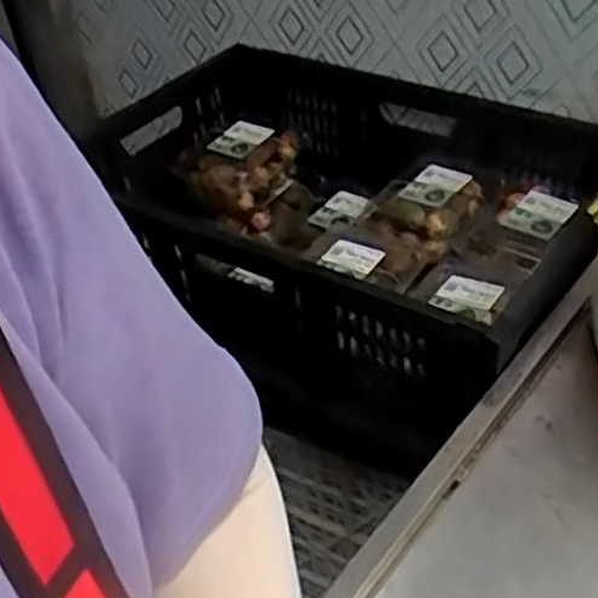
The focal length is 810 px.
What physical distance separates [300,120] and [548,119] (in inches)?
14.61

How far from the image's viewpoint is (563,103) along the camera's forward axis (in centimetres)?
96.3

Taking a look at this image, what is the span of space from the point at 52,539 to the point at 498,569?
0.405 m

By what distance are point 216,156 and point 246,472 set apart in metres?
0.780

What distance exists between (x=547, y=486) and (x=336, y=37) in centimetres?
69.7

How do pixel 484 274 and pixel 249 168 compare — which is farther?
pixel 249 168

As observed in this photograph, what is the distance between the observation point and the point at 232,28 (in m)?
1.187

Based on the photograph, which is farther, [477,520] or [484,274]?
[484,274]

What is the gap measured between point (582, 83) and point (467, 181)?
0.570 feet

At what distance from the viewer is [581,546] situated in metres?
0.571

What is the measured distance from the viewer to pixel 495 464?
63.9cm

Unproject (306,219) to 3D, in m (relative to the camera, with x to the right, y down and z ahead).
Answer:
(0.011, -0.110, 1.130)

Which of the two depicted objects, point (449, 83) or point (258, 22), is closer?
point (449, 83)

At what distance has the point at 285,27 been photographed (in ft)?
3.692

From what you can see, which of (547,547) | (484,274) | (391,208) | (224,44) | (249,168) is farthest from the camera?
(224,44)

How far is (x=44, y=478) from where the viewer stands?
234 mm

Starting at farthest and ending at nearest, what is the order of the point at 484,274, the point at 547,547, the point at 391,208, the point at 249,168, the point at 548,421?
the point at 249,168
the point at 391,208
the point at 484,274
the point at 548,421
the point at 547,547

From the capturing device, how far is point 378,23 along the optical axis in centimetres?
104.0

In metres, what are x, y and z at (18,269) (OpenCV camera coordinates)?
(-0.083, -0.009, 0.243)

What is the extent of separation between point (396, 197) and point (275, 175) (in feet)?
0.679

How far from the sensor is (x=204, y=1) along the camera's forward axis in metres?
1.189

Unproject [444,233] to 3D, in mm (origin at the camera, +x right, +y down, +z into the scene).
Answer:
(168, -75, 928)

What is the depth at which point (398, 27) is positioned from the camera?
1.030m
